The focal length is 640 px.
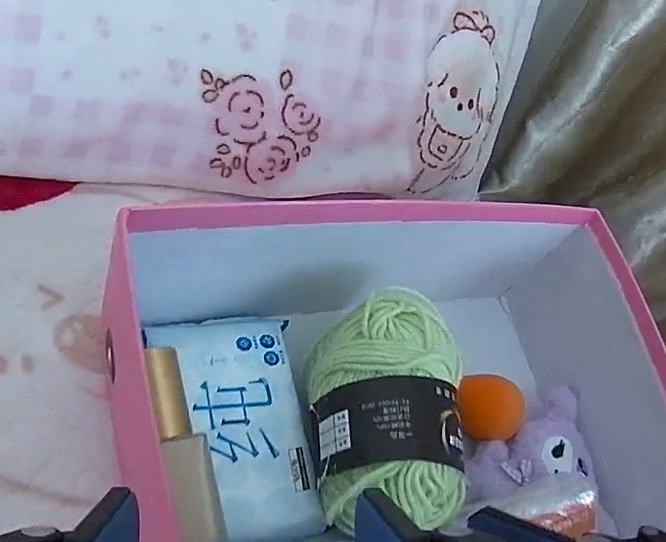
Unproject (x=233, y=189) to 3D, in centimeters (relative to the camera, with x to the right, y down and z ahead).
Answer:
(-6.1, -5.2, 39.6)

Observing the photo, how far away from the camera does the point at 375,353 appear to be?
11.89 inches

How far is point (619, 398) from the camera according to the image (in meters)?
0.364

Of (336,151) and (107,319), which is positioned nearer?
(107,319)

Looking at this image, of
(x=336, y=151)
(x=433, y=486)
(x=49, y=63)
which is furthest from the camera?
(x=336, y=151)

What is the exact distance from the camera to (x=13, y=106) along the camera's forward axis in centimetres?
29.7

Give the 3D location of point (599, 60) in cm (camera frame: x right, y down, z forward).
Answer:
(27.0, -21.4, 57.7)

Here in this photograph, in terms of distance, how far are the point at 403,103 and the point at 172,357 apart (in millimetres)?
236

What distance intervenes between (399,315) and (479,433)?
0.102 meters

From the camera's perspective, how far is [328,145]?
1.329 feet

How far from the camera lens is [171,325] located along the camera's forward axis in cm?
32.9

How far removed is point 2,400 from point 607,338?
349 mm

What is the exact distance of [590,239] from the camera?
382mm

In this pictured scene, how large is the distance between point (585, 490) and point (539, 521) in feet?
0.115

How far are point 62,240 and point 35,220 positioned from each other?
2.0cm

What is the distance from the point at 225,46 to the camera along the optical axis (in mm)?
354

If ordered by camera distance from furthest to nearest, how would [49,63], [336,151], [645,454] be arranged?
[336,151] → [645,454] → [49,63]

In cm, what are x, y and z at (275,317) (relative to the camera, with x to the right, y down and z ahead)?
(-3.3, 2.7, 37.0)

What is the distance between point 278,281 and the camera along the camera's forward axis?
0.333m

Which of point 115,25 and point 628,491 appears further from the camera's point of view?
point 628,491

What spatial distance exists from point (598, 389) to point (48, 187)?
36.0cm

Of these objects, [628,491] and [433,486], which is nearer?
[433,486]

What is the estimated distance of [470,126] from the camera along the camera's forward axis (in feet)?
1.563
